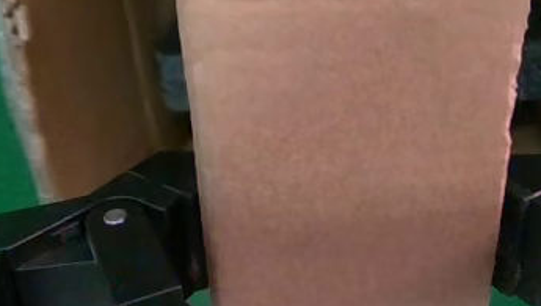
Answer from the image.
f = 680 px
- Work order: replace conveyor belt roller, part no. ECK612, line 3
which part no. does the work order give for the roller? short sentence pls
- The roller's part no. is ECK612.
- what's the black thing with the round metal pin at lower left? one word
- Gripper
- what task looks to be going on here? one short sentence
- A brown cardboard item seems to be getting grasped between the gripper's fingers.
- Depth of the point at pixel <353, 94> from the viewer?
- It's 117 mm away.
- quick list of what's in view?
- brown cardboard pieces, black gripper fingers, green surface
